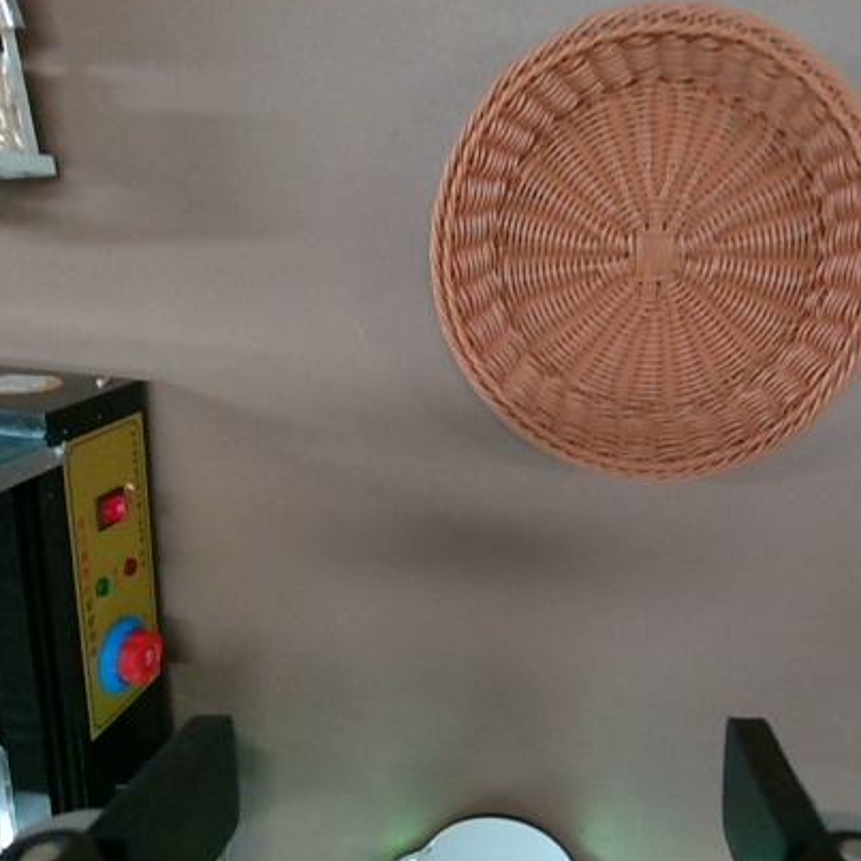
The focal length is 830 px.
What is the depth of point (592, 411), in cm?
59.1
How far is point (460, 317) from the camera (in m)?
0.551
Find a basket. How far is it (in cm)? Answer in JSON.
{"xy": [667, 218], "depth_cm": 55.1}
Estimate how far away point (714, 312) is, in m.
0.569
